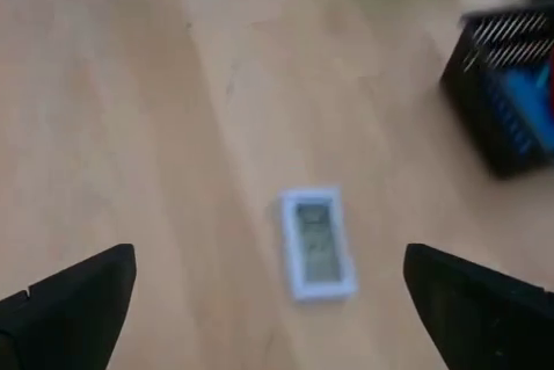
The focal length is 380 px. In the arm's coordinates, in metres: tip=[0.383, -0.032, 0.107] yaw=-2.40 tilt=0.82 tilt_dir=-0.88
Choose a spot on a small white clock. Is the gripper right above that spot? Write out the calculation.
Small white clock: at (321, 273)
Going straight down, the gripper lands at: (240, 315)
Error right in the picture ≈ 0.044 m
Error up in the picture ≈ 0.020 m
Picture right, in the arm's axes = (cos(yaw), sin(yaw)) = (cos(-2.40), sin(-2.40)) = (-0.737, -0.675)
Picture up, in the arm's axes = (-sin(yaw), cos(yaw)) = (0.675, -0.737)
Move = error right × picture right + error up × picture up = 0.044 × (-0.737, -0.675) + 0.020 × (0.675, -0.737) = (-0.019, -0.044) m
New position = tip + move = (0.383, -0.032) + (-0.019, -0.044) = (0.364, -0.076) m
Distance to move = √((-0.019)² + (-0.044)²) = 0.048 m
Lined up (within 0.02 m)? 0.048 ≥ 0.02, so no
